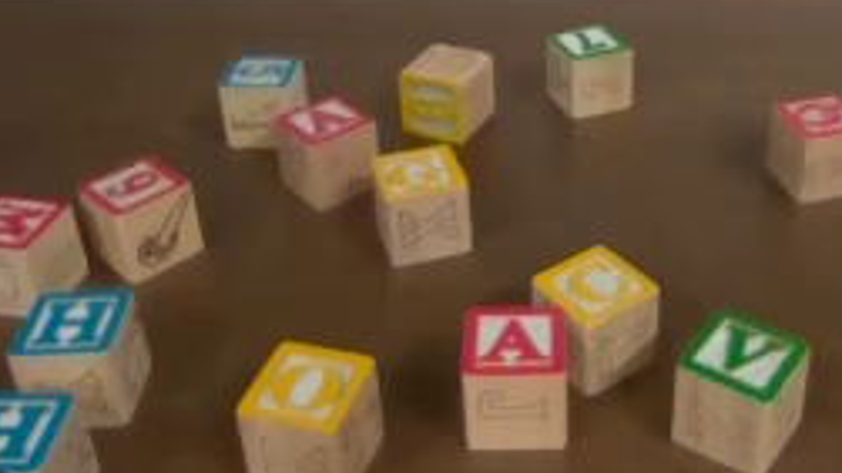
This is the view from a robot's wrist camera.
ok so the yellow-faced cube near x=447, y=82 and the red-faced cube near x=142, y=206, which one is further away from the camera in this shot Farther: the yellow-faced cube
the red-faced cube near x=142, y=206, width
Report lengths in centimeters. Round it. About 4 centimetres, judging by the image.
